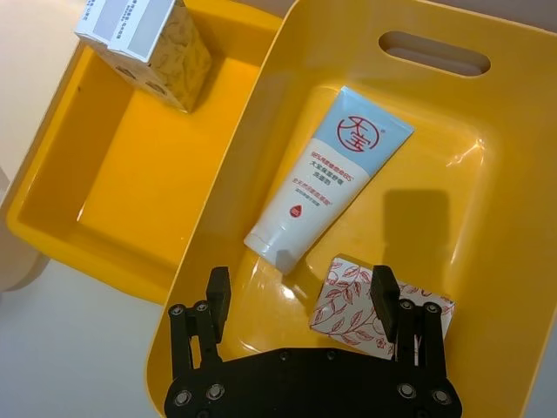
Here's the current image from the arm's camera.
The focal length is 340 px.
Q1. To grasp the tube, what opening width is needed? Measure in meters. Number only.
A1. 0.059

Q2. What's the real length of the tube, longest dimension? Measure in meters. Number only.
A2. 0.171

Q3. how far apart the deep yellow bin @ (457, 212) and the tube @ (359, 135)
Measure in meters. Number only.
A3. 0.112

